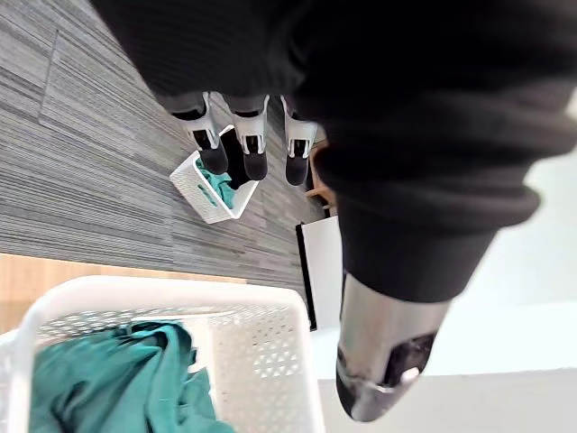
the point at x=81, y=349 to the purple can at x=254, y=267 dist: not in view
teal cloth in view: yes
